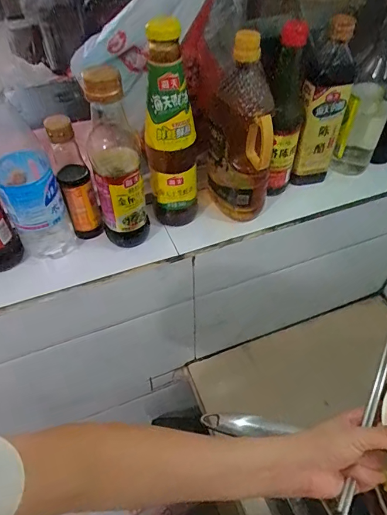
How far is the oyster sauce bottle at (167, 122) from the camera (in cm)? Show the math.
Opposite edges: (167, 16), (171, 226)
Physical span ≈ 27.3 cm
Span in pixels = √((171 − 167)² + (226 − 16)²) = 210 px
Focal length ≈ 390 px
Distance = focal length × physical span / span in pixels = 390 × 27.3 / 210 = 50.7 cm
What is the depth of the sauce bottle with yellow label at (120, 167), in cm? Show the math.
Opposite edges: (94, 66), (136, 246)
Physical span ≈ 23.0 cm
Span in pixels = √((136 − 94)² + (246 − 66)²) = 185 px
Distance = focal length × physical span / span in pixels = 390 × 23.0 / 185 = 48.5 cm
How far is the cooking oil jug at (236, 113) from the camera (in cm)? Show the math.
Opposite edges: (247, 28), (236, 220)
Physical span ≈ 25.6 cm
Span in pixels = √((247 − 236)² + (220 − 28)²) = 192 px
Distance = focal length × physical span / span in pixels = 390 × 25.6 / 192 = 52.0 cm
